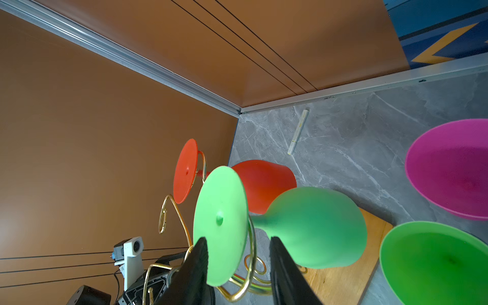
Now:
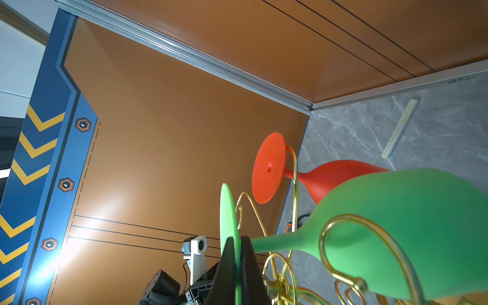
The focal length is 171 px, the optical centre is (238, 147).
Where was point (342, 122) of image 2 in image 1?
[262, 126]
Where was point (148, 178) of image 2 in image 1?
[50, 193]
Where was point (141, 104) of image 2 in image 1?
[34, 101]
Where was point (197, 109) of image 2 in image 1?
[118, 109]
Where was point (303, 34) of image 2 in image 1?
[225, 47]
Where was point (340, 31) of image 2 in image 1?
[253, 51]
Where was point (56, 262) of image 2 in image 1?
out of view
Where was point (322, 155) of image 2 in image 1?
[248, 154]
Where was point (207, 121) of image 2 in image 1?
[132, 123]
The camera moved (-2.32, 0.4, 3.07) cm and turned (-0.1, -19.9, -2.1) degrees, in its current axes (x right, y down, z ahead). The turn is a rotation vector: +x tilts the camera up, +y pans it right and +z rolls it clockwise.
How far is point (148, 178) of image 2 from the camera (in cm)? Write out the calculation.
Same point in image 1: (50, 193)
Lens distortion: small
Corrected for the turn = (50, 193) rotated by (0.1, 19.9, 2.1) degrees = (147, 177)
Shift in x = 147 - 148 = -1 px, too small to triangulate
Estimated depth ≈ 64.0 cm
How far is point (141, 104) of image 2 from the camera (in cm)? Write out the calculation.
Same point in image 1: (34, 101)
Lens distortion: small
Corrected for the turn = (34, 101) rotated by (0.1, 19.9, 2.1) degrees = (140, 108)
Shift in y = 108 - 104 = 4 px, too small to triangulate
Estimated depth ≈ 61.8 cm
